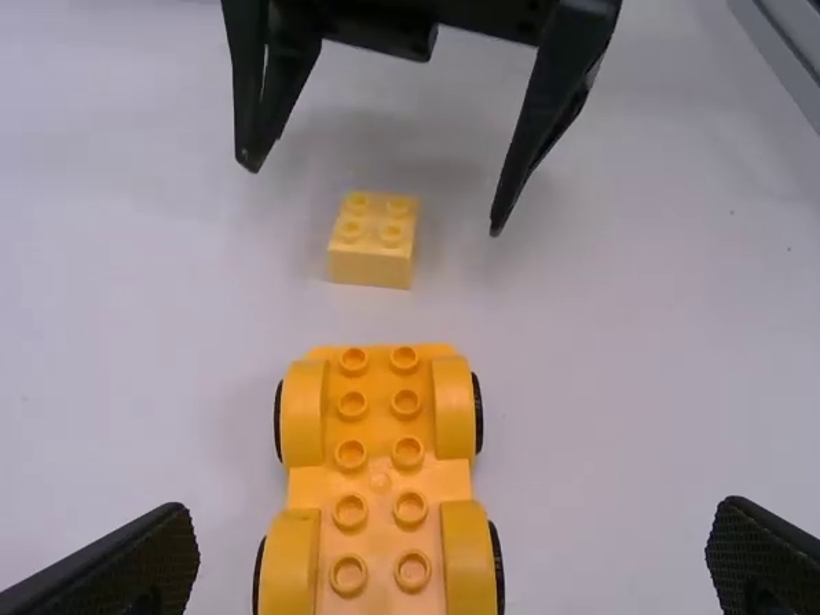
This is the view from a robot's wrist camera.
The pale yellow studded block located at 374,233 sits 21.5 cm from the camera.
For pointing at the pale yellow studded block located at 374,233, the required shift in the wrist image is up.
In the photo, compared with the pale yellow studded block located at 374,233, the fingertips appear lower.
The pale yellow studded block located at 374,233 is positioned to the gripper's left.
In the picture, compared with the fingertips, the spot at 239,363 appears higher.
